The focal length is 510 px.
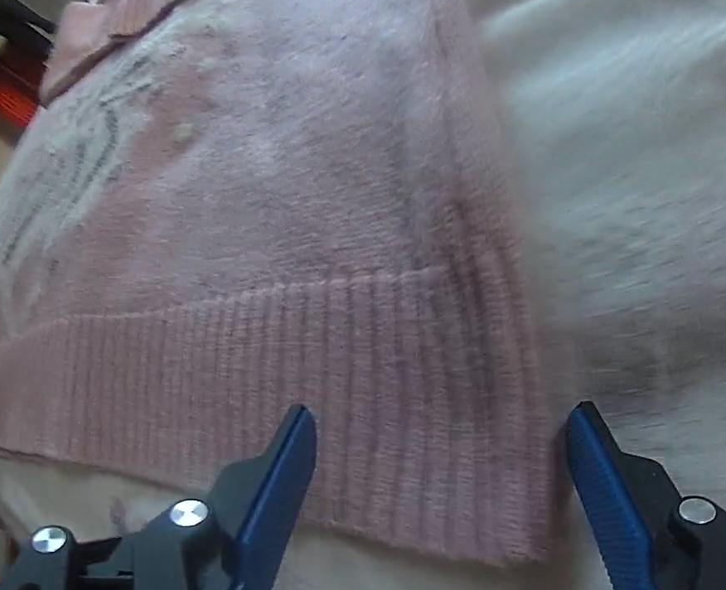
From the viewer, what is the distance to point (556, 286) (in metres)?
0.111

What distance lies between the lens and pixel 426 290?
12.8 centimetres

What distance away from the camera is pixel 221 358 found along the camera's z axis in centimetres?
16.7

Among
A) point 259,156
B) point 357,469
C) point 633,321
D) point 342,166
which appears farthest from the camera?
point 259,156

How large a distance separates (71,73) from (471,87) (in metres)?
0.459

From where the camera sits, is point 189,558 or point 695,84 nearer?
point 189,558

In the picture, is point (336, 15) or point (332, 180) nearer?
point (332, 180)

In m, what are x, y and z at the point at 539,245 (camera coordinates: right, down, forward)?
(0.042, -0.012, 0.116)

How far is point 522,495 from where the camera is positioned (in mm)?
103

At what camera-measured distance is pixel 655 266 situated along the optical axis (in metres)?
0.102

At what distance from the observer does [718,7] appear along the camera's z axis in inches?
3.78

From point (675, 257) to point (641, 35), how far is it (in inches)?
2.61

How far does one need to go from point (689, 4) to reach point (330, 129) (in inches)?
4.76

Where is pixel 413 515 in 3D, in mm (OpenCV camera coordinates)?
(11, 53, 113)

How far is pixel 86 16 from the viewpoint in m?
0.449

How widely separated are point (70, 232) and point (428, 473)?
0.251 metres

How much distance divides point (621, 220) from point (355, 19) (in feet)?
0.442

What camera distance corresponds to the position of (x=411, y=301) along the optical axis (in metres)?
0.129

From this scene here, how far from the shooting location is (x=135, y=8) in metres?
0.348

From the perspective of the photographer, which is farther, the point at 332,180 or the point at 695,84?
the point at 332,180

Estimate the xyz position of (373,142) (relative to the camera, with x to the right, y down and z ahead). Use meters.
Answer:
(0.002, -0.047, 0.151)

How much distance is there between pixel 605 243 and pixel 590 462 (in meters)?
0.052

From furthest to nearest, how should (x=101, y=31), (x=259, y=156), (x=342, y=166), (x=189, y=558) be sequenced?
(x=101, y=31), (x=259, y=156), (x=342, y=166), (x=189, y=558)
